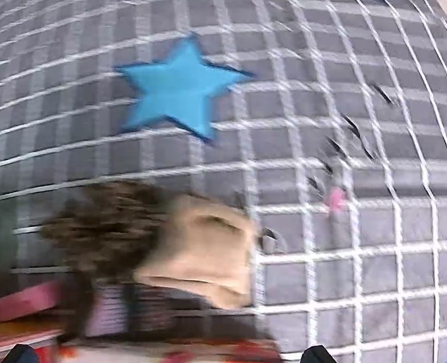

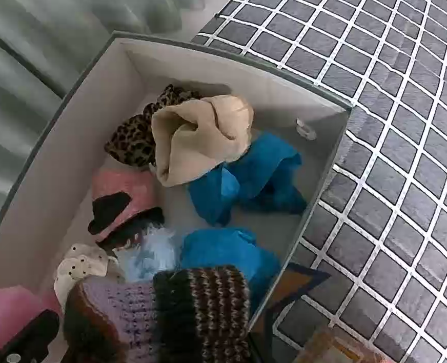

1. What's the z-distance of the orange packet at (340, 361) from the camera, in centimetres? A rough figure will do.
14 centimetres.
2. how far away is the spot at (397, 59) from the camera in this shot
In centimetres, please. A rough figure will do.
31 centimetres.
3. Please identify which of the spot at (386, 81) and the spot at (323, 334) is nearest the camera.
The spot at (323, 334).
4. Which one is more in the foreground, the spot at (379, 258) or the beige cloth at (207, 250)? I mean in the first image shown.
The beige cloth at (207, 250).
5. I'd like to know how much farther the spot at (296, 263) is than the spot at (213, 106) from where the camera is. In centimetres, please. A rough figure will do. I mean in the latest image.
4 centimetres.
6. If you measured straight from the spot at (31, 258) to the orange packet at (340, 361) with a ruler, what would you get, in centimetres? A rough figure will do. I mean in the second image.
26 centimetres.
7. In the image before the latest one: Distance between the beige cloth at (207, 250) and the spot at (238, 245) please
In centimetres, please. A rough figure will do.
2 centimetres.
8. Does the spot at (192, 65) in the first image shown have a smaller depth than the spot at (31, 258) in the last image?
No.
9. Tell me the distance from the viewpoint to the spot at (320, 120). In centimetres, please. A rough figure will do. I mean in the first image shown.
27 centimetres.
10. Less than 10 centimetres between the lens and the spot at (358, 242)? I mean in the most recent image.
No.
